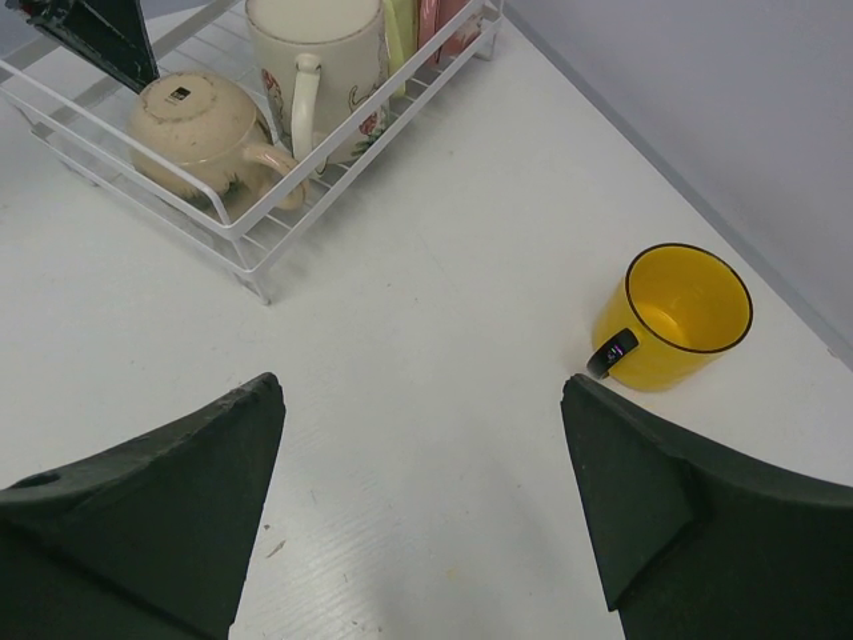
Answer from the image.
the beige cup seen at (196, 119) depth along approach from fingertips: 10 inches.
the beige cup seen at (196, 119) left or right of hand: Left.
